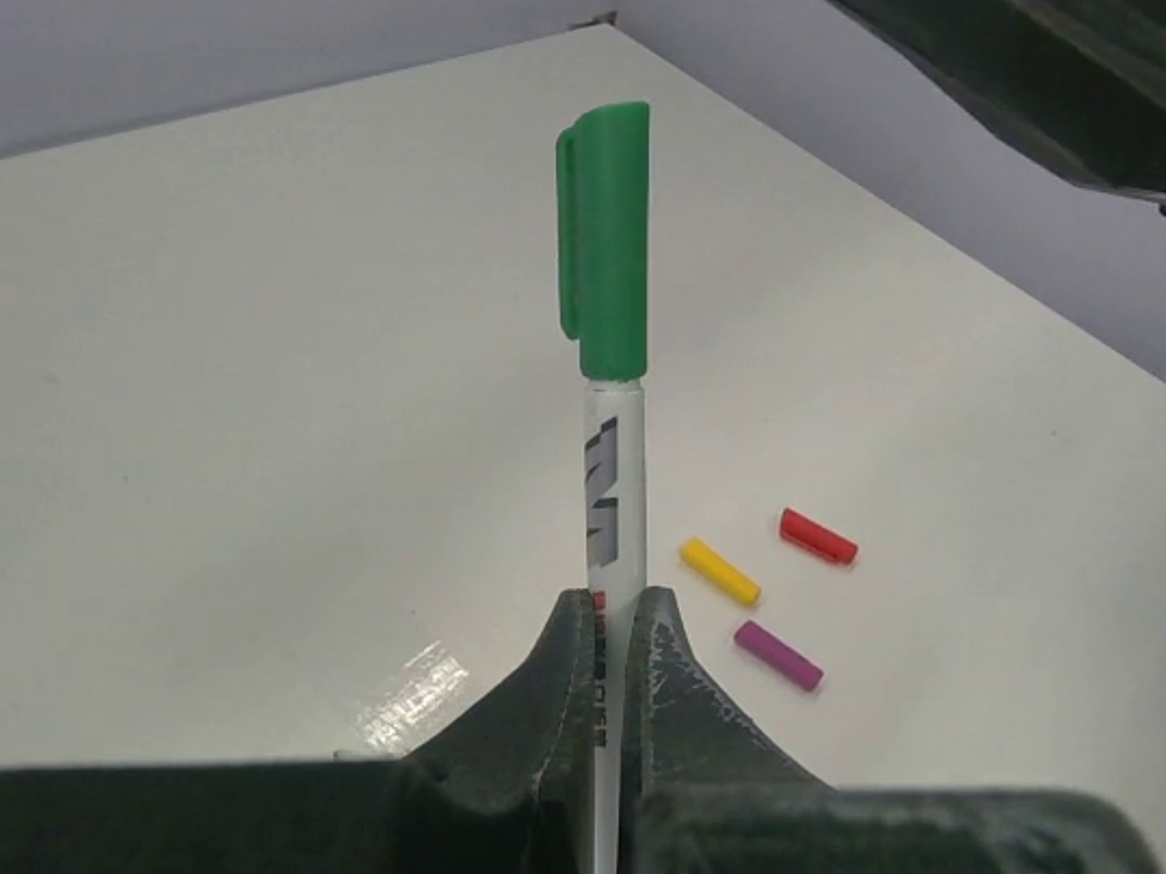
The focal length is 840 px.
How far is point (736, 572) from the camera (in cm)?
39.3
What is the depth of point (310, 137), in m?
0.550
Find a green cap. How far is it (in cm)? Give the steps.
Position in the image: (602, 150)
Edges: (602, 107), (602, 379)
Apparent size = 379 - 107 = 272 px
Physical size ≈ 4.0 cm
Distance from the camera = focal length * physical size / apparent size = 840 * 4.0 / 272 = 12.4 cm
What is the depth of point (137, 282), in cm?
43.1
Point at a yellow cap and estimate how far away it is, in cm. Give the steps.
Position in the image: (697, 554)
Edges: (685, 545), (756, 598)
Apparent size = sqrt((756 - 685)^2 + (598 - 545)^2) = 89 px
Physical size ≈ 4.1 cm
Distance from the camera = focal length * physical size / apparent size = 840 * 4.1 / 89 = 38.7 cm
